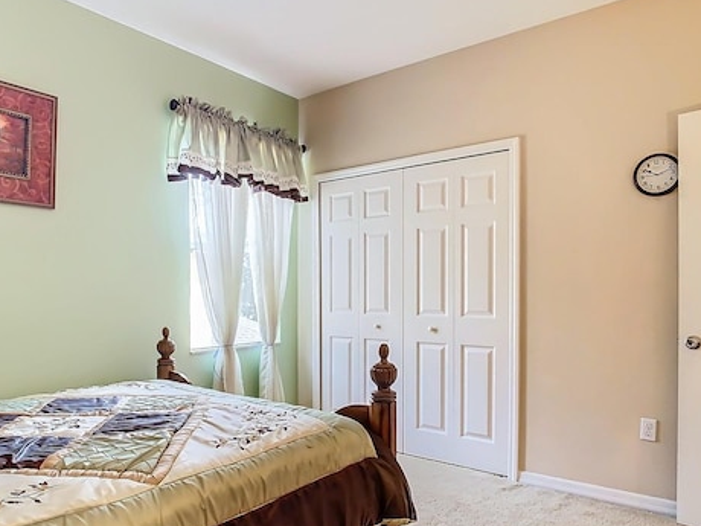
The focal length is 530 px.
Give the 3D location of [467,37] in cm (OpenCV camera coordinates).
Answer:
(69, -135, 338)

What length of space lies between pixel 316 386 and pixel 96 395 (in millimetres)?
2063

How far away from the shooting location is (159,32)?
3108mm

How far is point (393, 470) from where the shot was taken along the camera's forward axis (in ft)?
6.45

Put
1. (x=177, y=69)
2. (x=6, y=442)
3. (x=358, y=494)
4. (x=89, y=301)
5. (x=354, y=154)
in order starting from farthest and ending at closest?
(x=354, y=154)
(x=177, y=69)
(x=89, y=301)
(x=358, y=494)
(x=6, y=442)

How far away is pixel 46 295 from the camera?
8.28 ft

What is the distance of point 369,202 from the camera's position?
3.88 metres

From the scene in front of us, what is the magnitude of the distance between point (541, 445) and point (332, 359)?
5.14 ft

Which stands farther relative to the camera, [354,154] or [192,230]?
[354,154]

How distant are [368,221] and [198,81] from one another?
58.4 inches

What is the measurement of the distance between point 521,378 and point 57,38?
3.19m

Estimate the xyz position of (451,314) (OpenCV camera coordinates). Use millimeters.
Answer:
(648, 345, 3485)

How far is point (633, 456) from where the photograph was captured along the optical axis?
2869 mm

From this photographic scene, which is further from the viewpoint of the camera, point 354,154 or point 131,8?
point 354,154

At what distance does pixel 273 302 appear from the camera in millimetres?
3850

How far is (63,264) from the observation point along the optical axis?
8.57ft

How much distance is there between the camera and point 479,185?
3429mm

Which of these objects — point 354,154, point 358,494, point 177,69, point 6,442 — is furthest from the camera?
point 354,154

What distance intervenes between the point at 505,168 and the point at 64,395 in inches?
108

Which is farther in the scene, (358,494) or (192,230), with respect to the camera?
(192,230)

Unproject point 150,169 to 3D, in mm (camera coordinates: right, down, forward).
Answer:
(-1198, -551, 3078)

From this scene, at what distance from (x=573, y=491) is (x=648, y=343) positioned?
36.2 inches

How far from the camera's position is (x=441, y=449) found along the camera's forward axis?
137 inches
